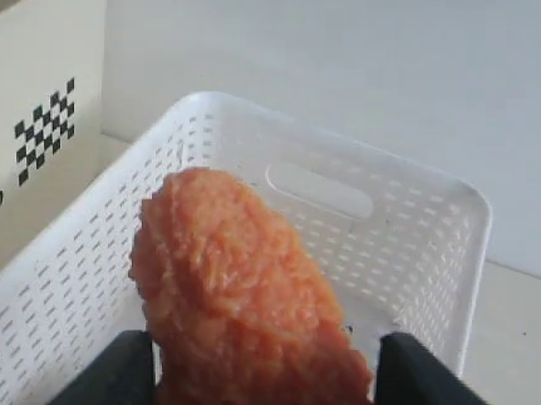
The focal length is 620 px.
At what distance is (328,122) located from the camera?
1.114 ft

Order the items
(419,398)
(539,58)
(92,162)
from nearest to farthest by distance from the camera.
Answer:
(419,398) → (539,58) → (92,162)

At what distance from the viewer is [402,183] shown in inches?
10.91

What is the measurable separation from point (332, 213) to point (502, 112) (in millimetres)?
97

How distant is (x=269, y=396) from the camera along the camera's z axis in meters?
0.107

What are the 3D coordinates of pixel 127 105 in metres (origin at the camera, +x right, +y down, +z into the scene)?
(-0.087, -0.059, 0.378)

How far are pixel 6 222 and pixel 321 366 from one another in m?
0.204

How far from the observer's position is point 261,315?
0.110 metres

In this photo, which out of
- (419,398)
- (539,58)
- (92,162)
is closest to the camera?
(419,398)

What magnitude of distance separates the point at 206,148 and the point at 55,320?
11.1 centimetres

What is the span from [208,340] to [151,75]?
0.901ft

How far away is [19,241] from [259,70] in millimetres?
150

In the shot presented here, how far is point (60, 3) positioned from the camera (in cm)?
24.2

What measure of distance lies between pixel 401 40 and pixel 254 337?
0.741 ft

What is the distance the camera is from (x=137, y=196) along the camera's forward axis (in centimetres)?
26.6

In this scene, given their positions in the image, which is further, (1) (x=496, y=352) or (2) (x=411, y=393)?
(1) (x=496, y=352)

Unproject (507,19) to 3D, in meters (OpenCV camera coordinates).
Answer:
(0.105, -0.081, 0.278)

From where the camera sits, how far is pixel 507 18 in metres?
0.277

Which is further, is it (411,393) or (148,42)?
(148,42)

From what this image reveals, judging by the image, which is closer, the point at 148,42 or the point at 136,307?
the point at 136,307

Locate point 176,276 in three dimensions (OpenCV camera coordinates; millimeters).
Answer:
(-17, 14, 114)

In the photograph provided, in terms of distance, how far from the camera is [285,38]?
0.317 m

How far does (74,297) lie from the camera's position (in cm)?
24.4
